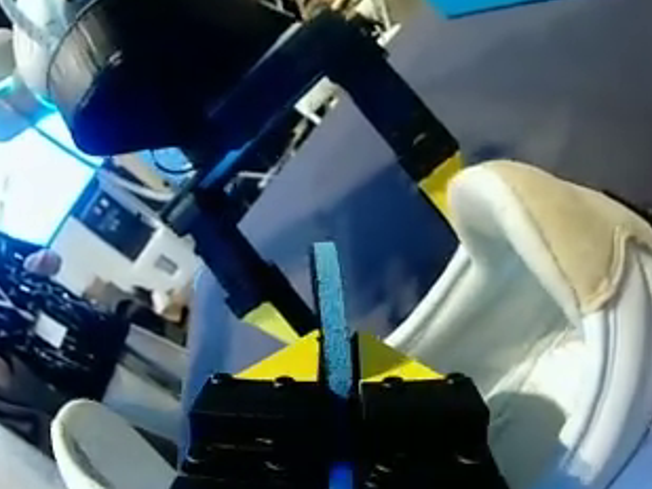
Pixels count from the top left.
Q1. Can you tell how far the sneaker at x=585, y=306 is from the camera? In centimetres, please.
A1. 7.9 cm

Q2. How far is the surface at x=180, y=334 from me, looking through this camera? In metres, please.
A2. 3.725 m

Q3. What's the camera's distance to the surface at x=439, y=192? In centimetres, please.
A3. 16.2 cm

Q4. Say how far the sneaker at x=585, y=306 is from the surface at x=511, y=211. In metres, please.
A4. 0.027 m

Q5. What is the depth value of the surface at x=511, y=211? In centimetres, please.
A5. 9.2 cm

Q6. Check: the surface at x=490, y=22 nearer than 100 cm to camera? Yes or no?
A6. yes

